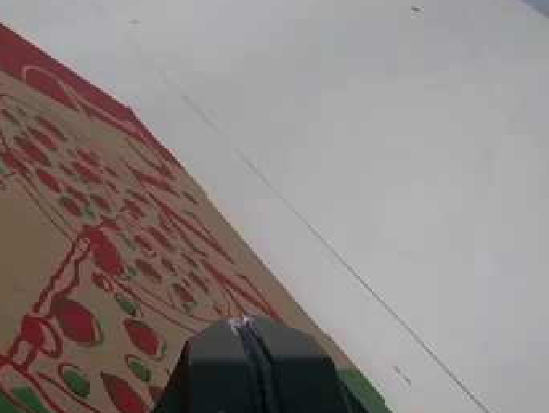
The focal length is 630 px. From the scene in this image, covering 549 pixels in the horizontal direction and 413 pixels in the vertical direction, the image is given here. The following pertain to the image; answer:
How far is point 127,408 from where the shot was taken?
0.328ft

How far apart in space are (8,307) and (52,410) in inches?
0.77

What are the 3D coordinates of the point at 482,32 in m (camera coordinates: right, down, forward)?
(0.165, -0.139, 0.548)

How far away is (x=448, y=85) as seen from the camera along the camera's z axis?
1.568ft

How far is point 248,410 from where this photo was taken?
6.6cm

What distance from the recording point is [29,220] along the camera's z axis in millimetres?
126

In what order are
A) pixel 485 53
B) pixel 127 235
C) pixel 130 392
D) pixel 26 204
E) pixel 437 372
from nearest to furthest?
pixel 130 392 → pixel 26 204 → pixel 127 235 → pixel 437 372 → pixel 485 53

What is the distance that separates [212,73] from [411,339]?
0.211 meters

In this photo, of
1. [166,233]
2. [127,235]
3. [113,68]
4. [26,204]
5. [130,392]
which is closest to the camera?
[130,392]

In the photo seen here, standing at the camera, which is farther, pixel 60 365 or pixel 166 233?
pixel 166 233

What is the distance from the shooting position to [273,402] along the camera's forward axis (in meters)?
0.068

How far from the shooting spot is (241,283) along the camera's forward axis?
267 mm

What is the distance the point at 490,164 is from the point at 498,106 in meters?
0.069

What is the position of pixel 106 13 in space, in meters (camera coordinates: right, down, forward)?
(-0.114, -0.129, 0.426)

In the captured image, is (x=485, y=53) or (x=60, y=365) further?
(x=485, y=53)

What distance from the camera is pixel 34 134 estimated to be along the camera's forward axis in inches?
6.73

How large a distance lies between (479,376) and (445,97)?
22.3cm

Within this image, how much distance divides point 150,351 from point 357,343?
0.628ft

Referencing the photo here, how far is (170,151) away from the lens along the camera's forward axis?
34.3 cm

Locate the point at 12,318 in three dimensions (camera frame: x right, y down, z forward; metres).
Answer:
(-0.041, 0.017, 0.092)

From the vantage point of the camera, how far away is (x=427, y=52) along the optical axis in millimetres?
502

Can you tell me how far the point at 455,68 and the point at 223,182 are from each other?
23.5 cm

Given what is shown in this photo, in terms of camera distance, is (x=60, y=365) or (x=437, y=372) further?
(x=437, y=372)
